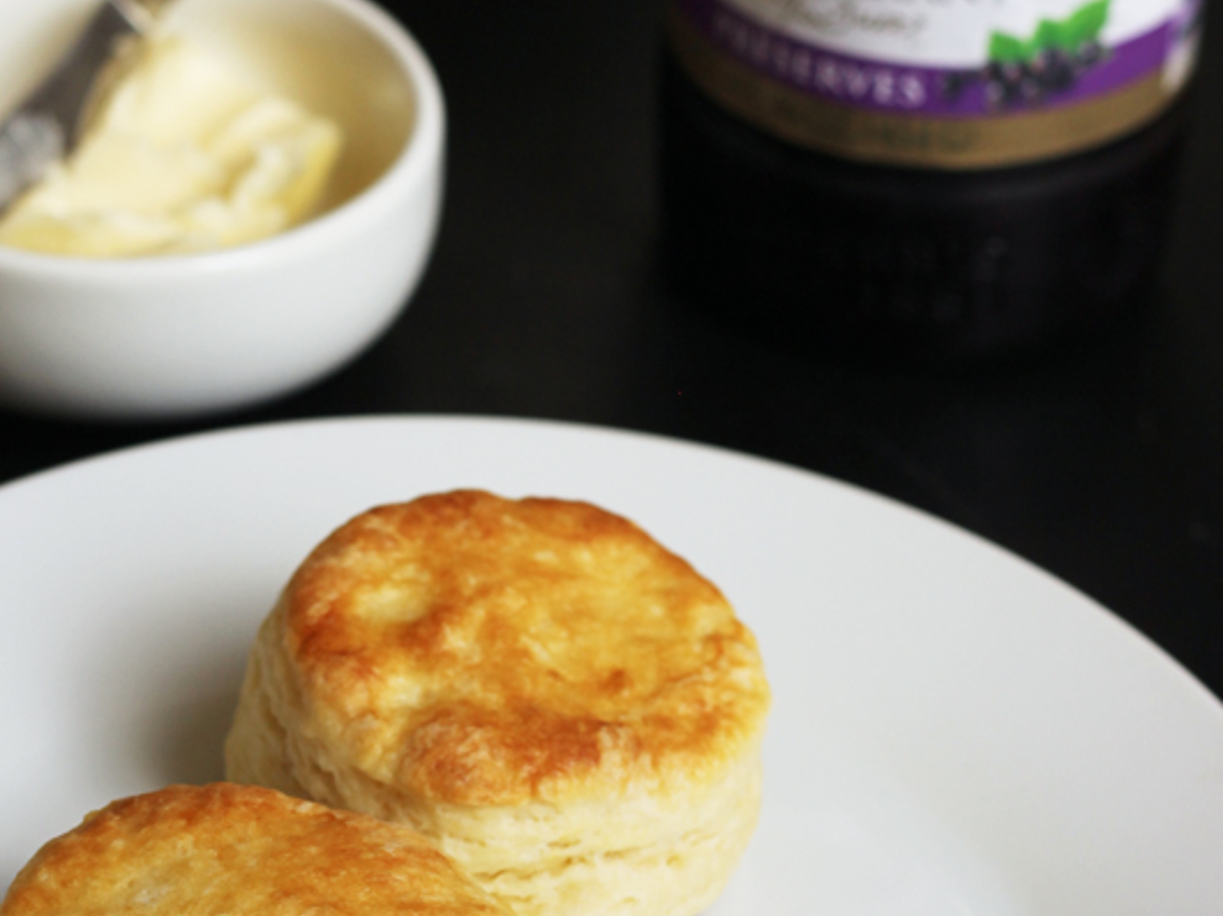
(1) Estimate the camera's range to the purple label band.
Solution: About 21.6 in.
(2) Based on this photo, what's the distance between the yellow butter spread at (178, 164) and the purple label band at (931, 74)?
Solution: About 4.3 in.
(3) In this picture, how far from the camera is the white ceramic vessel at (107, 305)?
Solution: About 21.3 in.
